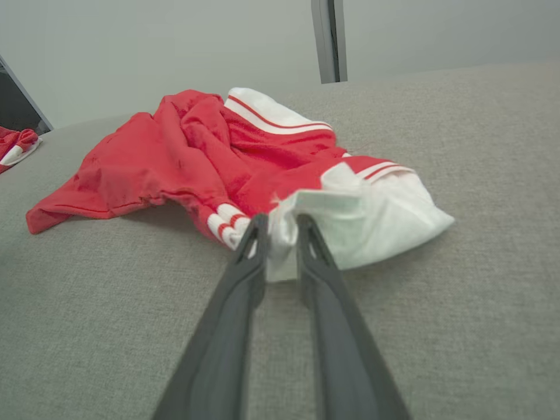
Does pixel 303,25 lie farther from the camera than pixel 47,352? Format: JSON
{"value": true}
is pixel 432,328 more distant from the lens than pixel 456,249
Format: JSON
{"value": false}
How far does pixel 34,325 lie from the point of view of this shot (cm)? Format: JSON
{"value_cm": 19.8}
